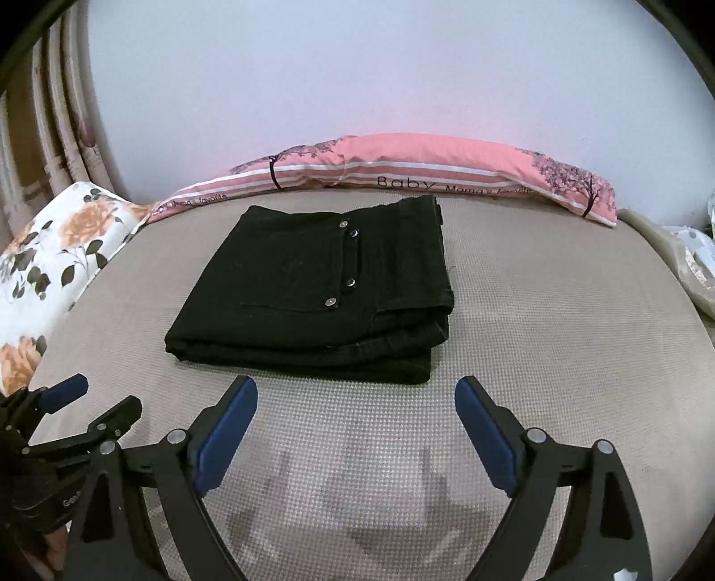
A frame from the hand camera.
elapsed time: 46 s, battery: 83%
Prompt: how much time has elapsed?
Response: 46 seconds

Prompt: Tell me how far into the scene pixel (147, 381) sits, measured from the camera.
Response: 0.23 metres

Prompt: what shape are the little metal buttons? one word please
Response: round

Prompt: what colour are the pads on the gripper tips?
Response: dark blue

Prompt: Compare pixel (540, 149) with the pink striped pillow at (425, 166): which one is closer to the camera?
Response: The pink striped pillow at (425, 166)

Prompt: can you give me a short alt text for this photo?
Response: a folded garment with buttons lies on a bed in front of a robot's gripper jaws.

